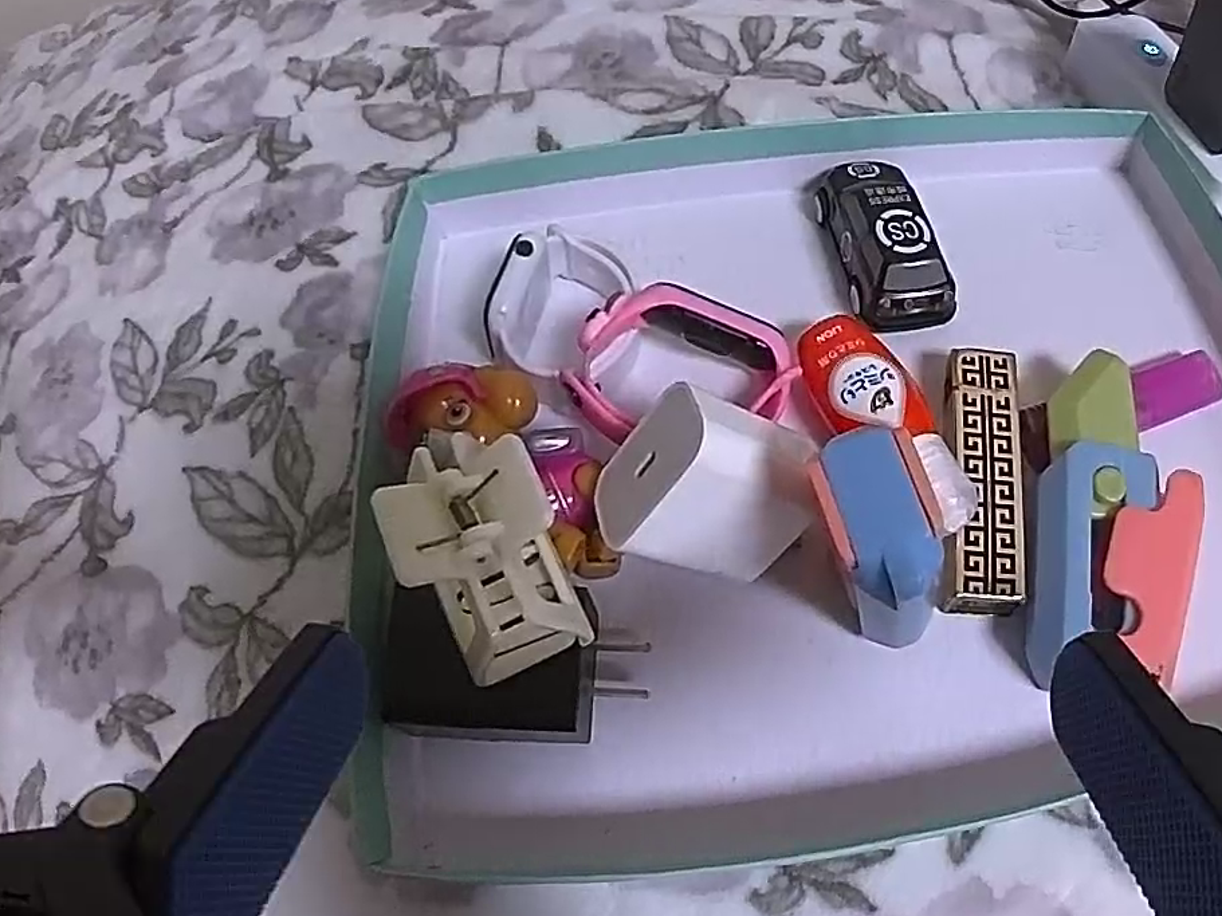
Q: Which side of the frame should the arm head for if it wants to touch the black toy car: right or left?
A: Right
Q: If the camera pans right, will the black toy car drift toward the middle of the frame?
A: Yes
